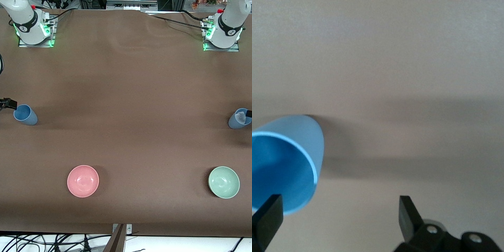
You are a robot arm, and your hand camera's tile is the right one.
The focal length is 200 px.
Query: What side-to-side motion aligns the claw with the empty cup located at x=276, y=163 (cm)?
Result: 8 centimetres to the left, roughly.
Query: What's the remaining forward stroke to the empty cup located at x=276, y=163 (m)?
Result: Approximately 0.08 metres.
